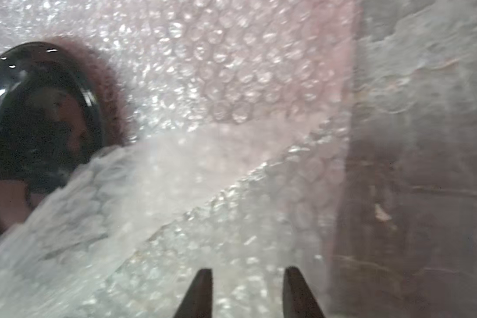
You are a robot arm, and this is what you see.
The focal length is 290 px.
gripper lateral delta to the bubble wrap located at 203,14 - left by 1.0 inches
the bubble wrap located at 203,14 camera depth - 6.8 inches
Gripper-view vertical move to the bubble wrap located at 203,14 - up
